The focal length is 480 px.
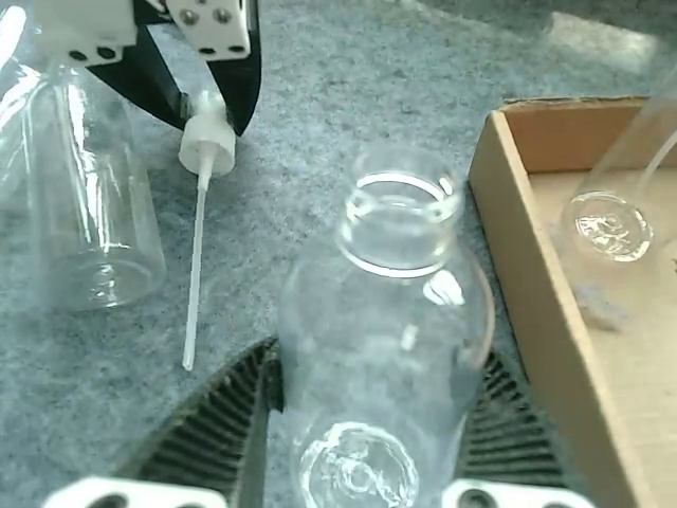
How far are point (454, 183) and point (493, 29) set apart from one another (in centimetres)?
12.1

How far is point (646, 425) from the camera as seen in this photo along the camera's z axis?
170 millimetres

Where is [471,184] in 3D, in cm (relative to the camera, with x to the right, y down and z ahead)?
(5.5, -3.2, 21.6)

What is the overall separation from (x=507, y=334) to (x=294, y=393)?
0.321 ft

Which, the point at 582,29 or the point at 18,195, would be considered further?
the point at 582,29

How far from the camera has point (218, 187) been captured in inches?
8.37

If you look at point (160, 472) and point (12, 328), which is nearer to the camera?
point (160, 472)

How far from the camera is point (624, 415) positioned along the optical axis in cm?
17.2

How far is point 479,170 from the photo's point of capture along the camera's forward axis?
203mm

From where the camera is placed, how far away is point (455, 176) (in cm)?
22.2

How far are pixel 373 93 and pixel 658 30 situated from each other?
18.6 cm

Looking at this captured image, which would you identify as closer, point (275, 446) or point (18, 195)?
point (275, 446)

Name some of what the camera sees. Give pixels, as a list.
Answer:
- clear bottle (396,285)

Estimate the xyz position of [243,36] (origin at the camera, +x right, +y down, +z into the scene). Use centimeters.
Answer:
(-3.6, -7.3, 16.1)

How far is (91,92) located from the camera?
0.204m

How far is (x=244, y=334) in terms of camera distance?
18.0 centimetres

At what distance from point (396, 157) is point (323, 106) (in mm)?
50

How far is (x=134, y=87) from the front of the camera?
0.604 feet
